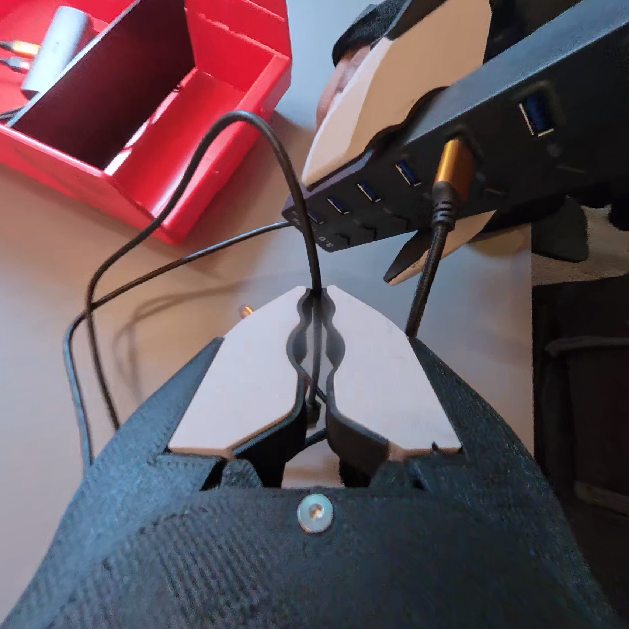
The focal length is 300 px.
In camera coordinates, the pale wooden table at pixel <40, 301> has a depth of 9.4 in.
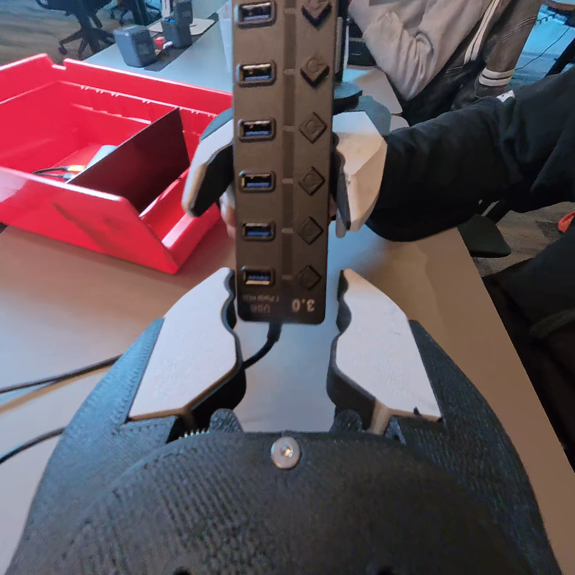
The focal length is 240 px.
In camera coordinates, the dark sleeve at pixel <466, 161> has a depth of 11.0 in.
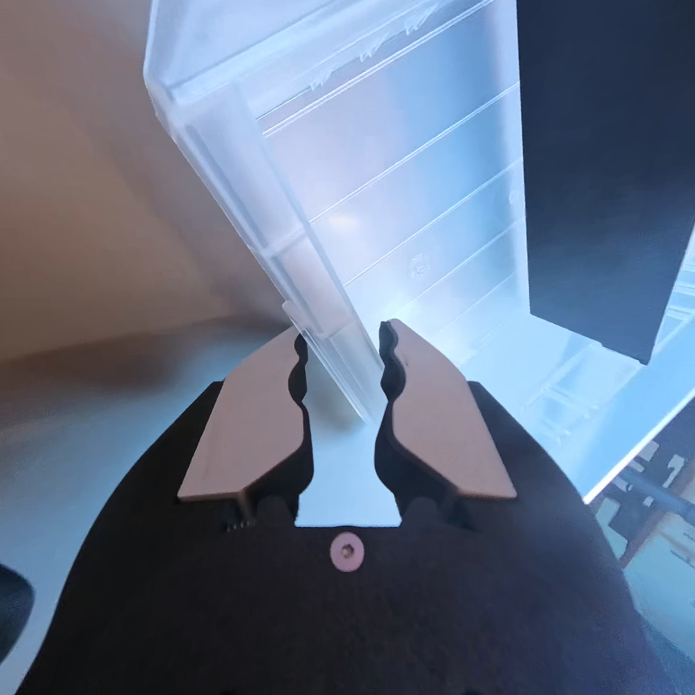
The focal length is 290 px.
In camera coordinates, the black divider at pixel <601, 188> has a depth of 5.2 in.
